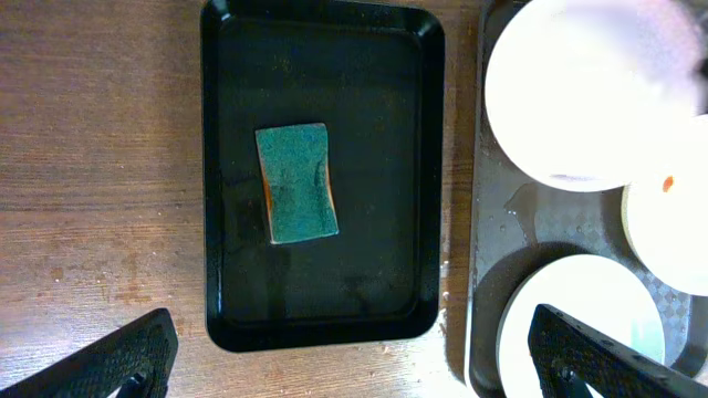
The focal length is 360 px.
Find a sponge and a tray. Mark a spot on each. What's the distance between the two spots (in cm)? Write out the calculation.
Sponge: at (297, 182), depth ≈ 28.7 cm
Tray: at (212, 166), depth ≈ 29.4 cm
Difference across the image ≈ 7.2 cm
Depth difference = 29.4 − 28.7 = 0.7 cm
Straight-line distance = √(difference across the image² + depth difference²) = √(7.2² + 0.7²) = 7.2 cm
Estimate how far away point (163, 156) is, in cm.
29.1
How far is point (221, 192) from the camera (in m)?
0.300
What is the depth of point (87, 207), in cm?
28.2
